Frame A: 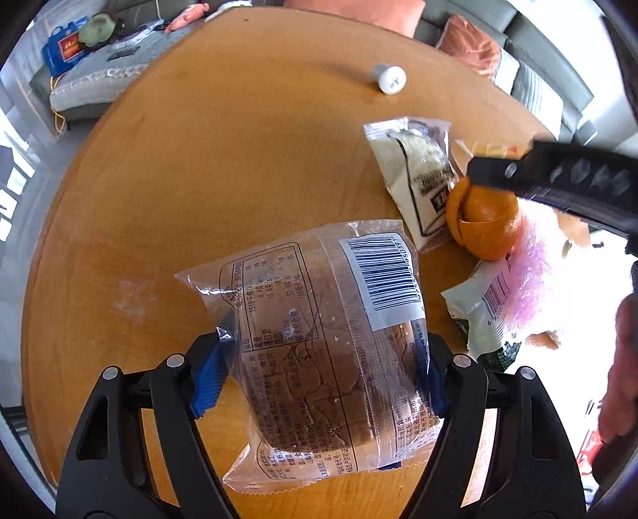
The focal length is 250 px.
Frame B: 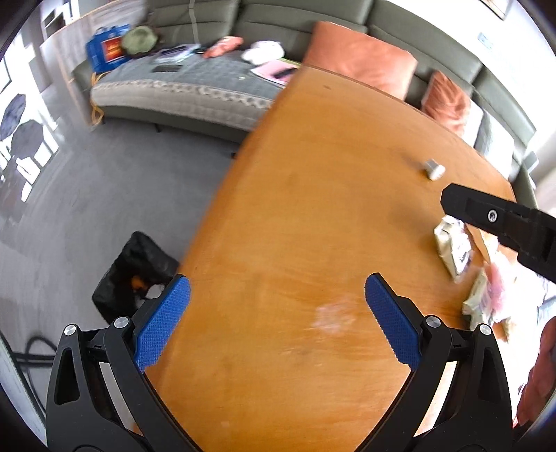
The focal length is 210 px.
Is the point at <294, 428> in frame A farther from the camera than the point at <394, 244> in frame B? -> No.
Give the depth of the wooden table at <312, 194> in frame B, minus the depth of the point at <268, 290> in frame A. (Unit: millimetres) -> 151
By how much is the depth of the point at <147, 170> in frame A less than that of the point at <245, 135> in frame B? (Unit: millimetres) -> 757
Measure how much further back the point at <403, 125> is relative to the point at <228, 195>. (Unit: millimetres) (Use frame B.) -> 121
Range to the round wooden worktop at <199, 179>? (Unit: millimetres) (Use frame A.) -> 147
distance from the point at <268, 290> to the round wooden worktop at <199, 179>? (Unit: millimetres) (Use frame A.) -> 106
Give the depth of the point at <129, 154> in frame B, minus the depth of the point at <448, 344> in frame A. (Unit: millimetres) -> 914
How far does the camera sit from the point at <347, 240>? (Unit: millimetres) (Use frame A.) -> 99
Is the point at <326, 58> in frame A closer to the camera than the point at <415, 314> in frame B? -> No.
